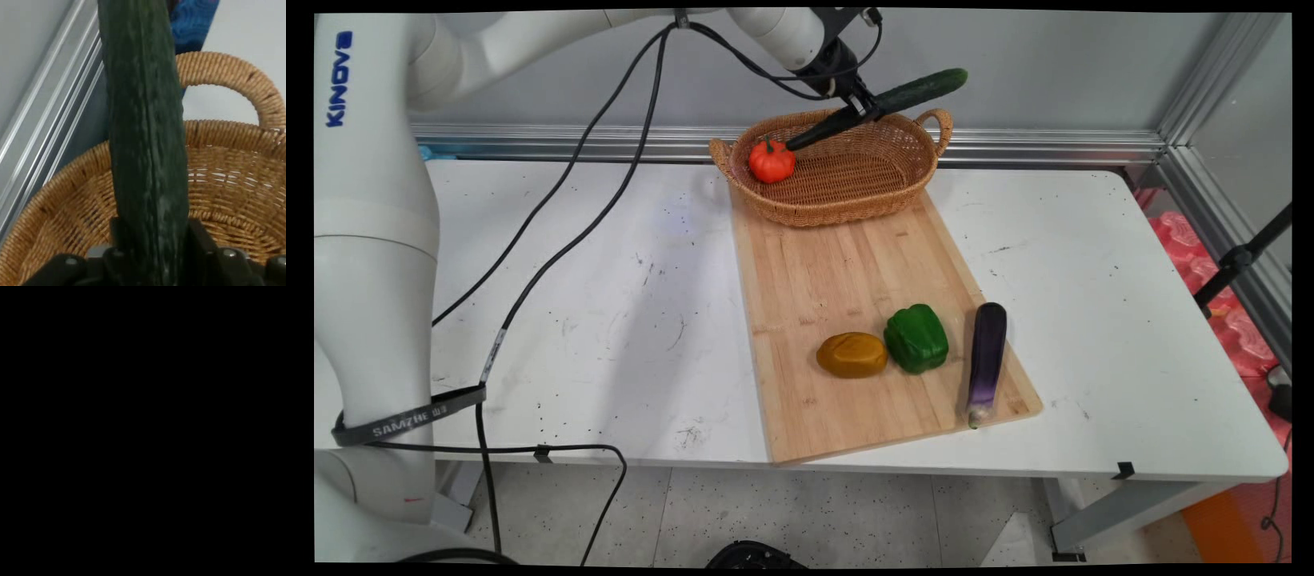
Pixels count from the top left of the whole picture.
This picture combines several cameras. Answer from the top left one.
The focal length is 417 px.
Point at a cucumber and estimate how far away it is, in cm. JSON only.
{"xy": [146, 138], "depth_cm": 14.5}
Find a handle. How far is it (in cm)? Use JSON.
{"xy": [253, 83], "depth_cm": 26.2}
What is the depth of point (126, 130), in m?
0.15
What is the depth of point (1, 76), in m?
0.44
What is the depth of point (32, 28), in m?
0.47
